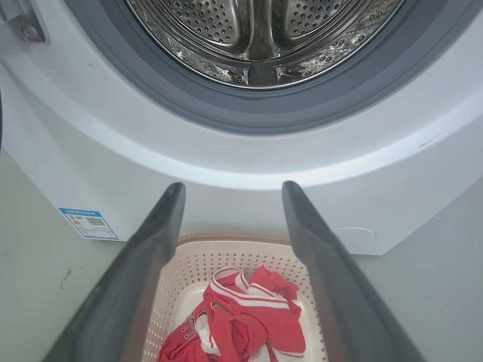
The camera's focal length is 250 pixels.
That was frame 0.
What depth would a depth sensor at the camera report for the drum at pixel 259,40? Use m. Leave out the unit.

0.599

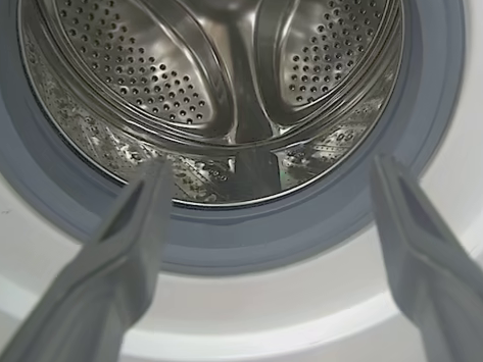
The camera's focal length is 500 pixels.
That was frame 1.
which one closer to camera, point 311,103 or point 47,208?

point 47,208

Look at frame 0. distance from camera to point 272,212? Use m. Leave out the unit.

0.383

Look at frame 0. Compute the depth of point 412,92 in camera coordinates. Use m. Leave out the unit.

0.245

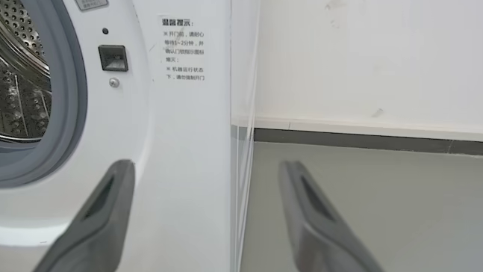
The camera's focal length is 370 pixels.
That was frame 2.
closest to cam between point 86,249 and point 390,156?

point 86,249

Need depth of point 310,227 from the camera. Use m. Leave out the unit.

0.087

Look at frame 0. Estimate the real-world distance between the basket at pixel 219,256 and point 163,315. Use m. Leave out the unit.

0.127

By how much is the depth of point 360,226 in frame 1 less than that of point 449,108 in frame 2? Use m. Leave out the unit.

0.535

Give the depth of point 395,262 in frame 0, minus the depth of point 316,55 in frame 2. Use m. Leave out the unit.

-0.363

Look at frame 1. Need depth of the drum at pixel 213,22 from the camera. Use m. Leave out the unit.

0.753

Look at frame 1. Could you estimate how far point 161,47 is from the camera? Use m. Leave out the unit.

0.760

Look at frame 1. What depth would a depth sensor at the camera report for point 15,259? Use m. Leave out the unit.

0.426

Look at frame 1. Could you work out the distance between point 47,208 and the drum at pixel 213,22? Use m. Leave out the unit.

0.454

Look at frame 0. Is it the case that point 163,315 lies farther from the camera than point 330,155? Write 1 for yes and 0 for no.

1

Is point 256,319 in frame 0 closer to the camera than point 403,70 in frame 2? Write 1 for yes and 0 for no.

1

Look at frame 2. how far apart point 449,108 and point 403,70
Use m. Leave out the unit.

0.157

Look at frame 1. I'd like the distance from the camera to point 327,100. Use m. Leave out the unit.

0.796

